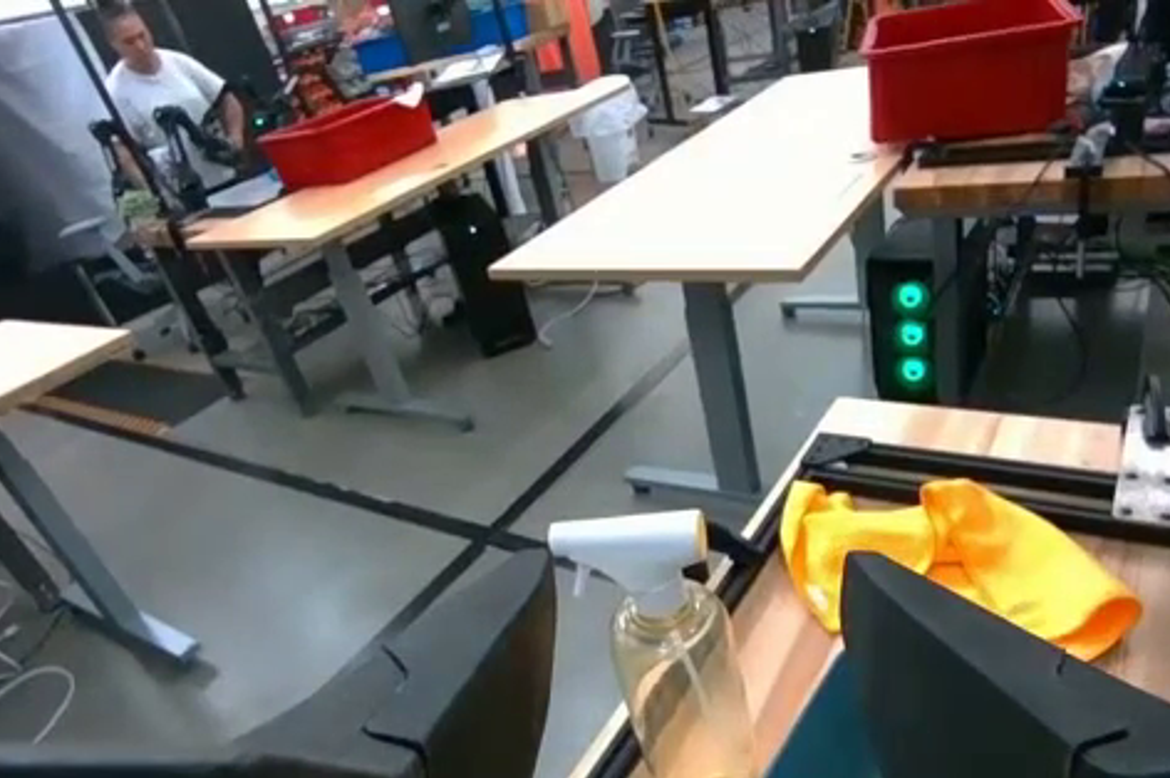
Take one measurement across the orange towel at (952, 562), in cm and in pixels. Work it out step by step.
Real size: about 27.0 cm
Edge pixels: (784, 545), (1115, 579)
Size in the image = sqrt((1115 - 784)^2 + (579 - 545)^2) = 333 px
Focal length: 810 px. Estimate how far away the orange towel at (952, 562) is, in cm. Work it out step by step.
Distance from the camera = focal length * real size / size in the image = 810 * 27.0 / 333 = 65.7 cm
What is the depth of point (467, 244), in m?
3.59
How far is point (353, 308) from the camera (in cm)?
315.6
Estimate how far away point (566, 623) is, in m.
2.05
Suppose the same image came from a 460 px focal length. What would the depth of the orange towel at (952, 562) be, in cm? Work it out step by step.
Distance from the camera = focal length * real size / size in the image = 460 * 27.0 / 333 = 37.3 cm
